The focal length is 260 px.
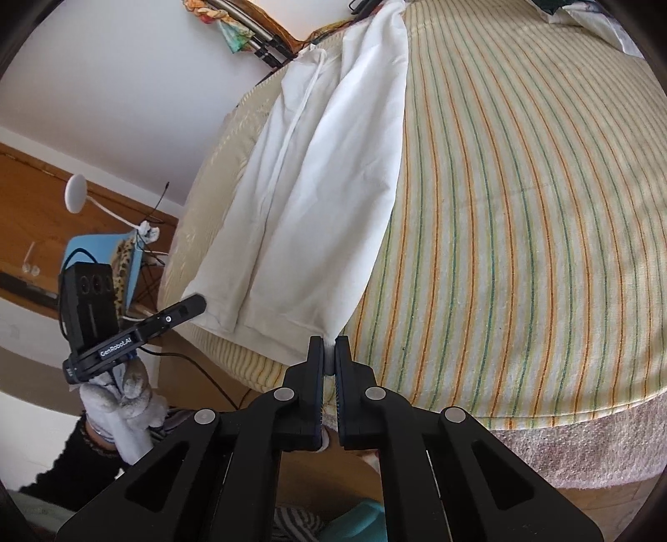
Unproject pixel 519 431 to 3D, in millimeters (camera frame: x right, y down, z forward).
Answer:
(76, 62, 65)

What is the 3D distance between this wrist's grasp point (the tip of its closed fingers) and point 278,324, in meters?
0.04

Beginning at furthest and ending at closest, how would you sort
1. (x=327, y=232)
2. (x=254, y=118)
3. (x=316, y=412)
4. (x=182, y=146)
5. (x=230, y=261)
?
1. (x=182, y=146)
2. (x=254, y=118)
3. (x=230, y=261)
4. (x=327, y=232)
5. (x=316, y=412)

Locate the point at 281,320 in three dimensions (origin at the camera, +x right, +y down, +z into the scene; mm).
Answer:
(-30, 28, 159)

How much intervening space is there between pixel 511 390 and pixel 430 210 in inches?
3.71

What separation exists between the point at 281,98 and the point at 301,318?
0.30 meters

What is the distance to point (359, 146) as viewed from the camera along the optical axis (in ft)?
0.54

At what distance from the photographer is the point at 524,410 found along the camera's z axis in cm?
6.7

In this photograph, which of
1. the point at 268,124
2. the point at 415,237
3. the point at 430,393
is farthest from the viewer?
the point at 268,124

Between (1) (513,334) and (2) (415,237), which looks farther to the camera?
(2) (415,237)

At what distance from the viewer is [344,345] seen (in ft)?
0.37

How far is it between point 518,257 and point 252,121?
44.6cm

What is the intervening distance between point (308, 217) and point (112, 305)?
25.8 cm

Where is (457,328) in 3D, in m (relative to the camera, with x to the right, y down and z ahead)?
(0.055, 0.023, 0.098)

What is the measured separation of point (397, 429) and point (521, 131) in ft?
0.50

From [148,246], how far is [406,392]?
94.1cm

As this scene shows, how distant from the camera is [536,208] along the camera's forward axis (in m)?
0.08

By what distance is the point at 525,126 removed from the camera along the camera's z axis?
3.58 inches

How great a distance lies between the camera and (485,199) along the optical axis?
10.3 cm

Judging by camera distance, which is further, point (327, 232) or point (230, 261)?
point (230, 261)

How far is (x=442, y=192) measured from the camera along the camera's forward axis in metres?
0.12

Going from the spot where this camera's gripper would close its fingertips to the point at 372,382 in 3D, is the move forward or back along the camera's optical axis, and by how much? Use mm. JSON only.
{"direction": "back", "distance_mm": 41}

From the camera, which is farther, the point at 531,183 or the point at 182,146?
the point at 182,146

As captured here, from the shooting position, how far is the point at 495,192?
0.326ft

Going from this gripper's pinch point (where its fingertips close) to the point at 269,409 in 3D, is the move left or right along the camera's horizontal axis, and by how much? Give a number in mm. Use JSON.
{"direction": "left", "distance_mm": 19}

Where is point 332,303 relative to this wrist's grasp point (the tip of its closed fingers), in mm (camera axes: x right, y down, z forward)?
(1, -22, 3)

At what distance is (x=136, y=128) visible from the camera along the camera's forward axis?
2.406 feet
